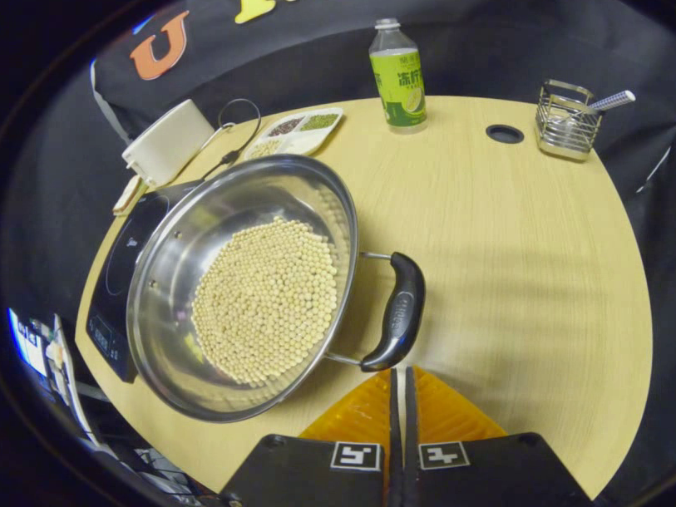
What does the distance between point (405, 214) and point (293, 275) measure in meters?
0.13

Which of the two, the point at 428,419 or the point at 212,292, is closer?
the point at 428,419

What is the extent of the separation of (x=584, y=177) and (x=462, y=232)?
199 millimetres

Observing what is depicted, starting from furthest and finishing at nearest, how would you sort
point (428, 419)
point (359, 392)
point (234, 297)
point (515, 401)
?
1. point (234, 297)
2. point (515, 401)
3. point (359, 392)
4. point (428, 419)

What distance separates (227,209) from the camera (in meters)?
0.31

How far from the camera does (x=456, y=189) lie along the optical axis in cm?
26.1

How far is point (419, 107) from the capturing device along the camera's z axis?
30.9cm

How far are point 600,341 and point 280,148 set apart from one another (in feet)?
1.63

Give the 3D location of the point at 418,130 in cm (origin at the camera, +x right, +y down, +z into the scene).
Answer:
(10.7, -20.8, 34.2)

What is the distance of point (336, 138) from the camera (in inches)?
15.71

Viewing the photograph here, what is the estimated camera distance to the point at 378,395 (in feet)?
0.35

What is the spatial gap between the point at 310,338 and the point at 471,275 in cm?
14.9

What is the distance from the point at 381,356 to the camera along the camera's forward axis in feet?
0.42

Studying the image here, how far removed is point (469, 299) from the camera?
0.631 feet

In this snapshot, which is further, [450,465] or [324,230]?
[324,230]

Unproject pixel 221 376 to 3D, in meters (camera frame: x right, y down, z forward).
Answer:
(-0.121, 0.130, 0.219)

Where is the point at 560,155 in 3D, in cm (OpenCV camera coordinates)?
(28.0, -15.7, 24.0)

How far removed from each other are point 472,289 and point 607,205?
0.21 m

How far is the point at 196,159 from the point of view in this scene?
1.866ft

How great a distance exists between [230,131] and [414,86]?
514 mm

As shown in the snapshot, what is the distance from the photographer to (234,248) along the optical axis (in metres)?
0.31

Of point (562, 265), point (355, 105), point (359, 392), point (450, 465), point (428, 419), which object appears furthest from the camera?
point (355, 105)

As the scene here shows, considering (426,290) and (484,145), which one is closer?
(426,290)
